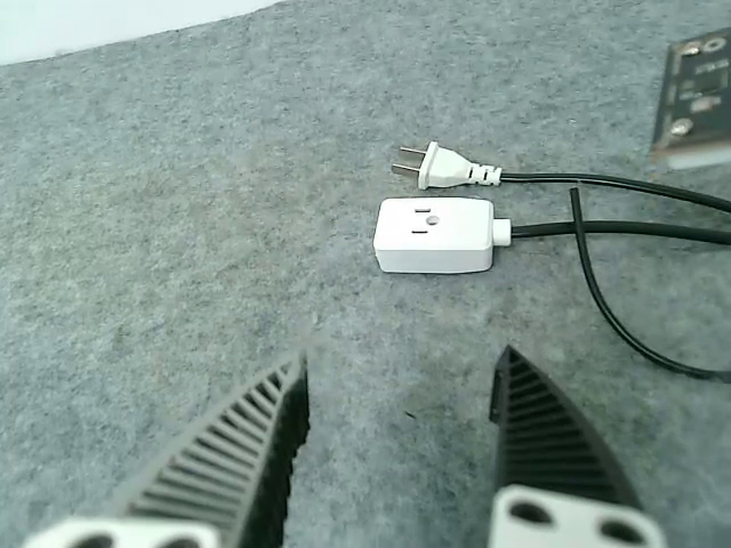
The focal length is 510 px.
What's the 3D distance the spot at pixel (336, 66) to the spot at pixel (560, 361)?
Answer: 0.241 metres
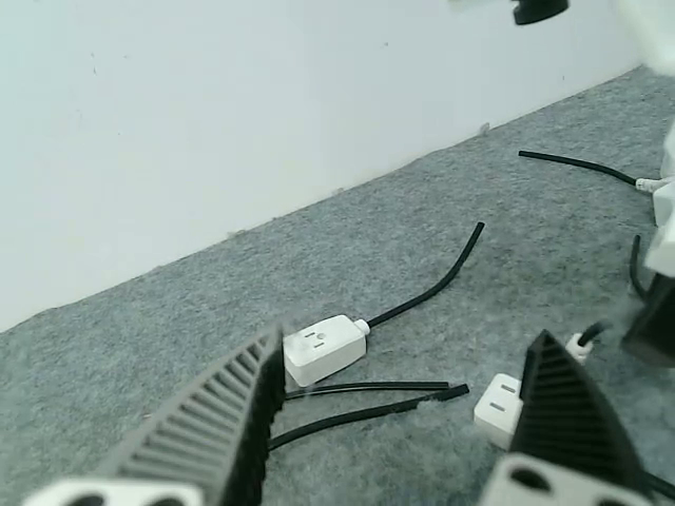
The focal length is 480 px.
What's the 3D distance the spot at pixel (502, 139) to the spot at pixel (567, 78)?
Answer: 0.152 metres
